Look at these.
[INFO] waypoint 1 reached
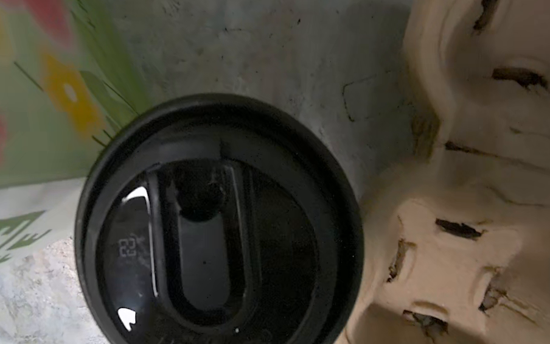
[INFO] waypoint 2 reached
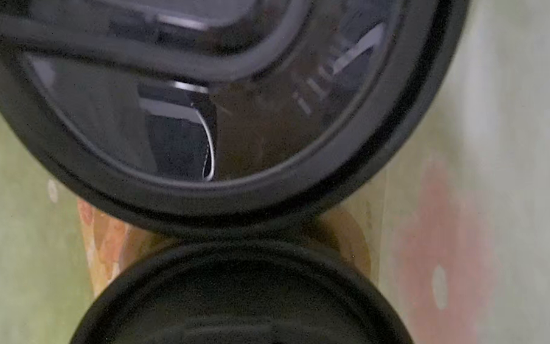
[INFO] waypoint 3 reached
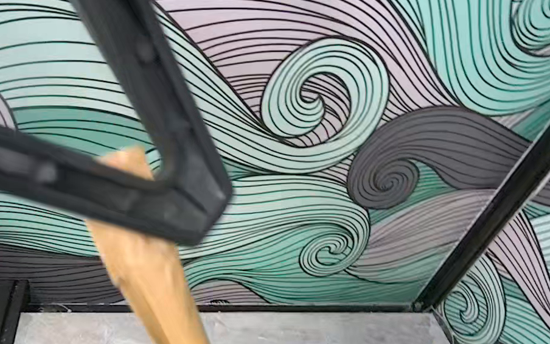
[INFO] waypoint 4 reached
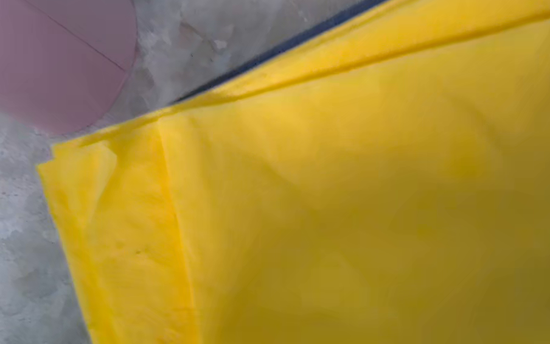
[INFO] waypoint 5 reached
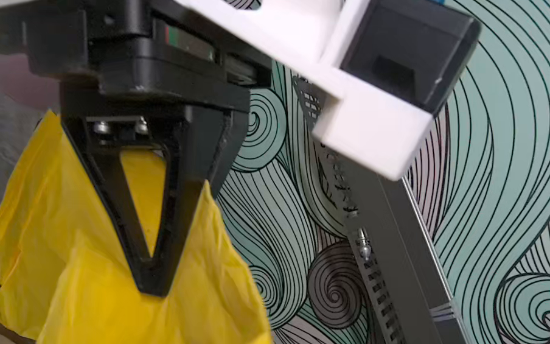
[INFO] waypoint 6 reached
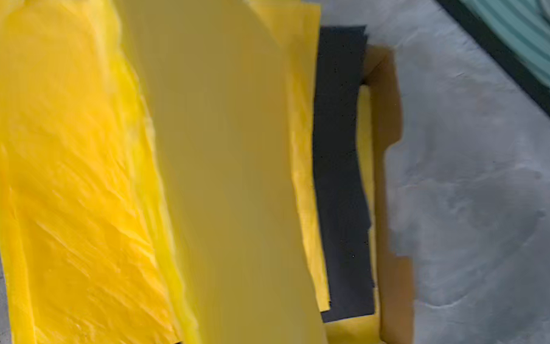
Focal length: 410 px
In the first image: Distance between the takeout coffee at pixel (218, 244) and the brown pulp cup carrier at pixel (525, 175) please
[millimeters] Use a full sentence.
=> As the crow flies, the takeout coffee at pixel (218, 244) to the brown pulp cup carrier at pixel (525, 175) is 117mm.
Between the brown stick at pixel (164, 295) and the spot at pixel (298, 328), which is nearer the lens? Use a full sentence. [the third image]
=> Between the brown stick at pixel (164, 295) and the spot at pixel (298, 328), the nearer to the camera turns out to be the brown stick at pixel (164, 295).
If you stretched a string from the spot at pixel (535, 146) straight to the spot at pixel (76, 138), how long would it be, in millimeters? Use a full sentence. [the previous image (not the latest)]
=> The segment joining the spot at pixel (535, 146) and the spot at pixel (76, 138) has a length of 567mm.
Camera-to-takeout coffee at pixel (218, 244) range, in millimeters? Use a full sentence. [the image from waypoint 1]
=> The takeout coffee at pixel (218, 244) sits 109mm from the camera.
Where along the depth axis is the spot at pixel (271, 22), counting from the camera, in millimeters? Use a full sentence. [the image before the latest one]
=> From the lens, the spot at pixel (271, 22) is about 149mm away.
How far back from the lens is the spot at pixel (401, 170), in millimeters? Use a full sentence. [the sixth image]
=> In camera coordinates, the spot at pixel (401, 170) has a depth of 365mm.
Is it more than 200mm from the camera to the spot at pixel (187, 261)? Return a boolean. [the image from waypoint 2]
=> false
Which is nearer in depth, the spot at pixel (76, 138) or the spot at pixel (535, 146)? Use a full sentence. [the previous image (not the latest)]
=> Comparing the spot at pixel (76, 138) with the spot at pixel (535, 146), the nearer to the camera is the spot at pixel (76, 138).
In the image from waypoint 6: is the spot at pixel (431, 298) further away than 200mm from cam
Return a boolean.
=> true
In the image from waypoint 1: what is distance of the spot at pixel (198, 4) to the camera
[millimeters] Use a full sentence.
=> Measured from the camera, the spot at pixel (198, 4) is 228mm away.
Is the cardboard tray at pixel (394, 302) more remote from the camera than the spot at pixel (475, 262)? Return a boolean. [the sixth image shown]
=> false
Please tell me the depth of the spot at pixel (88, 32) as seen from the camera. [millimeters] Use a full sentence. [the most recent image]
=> From the lens, the spot at pixel (88, 32) is about 235mm away.
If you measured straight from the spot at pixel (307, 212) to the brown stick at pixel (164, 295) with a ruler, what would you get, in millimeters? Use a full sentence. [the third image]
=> The brown stick at pixel (164, 295) lies at a distance from the spot at pixel (307, 212) of about 560mm.
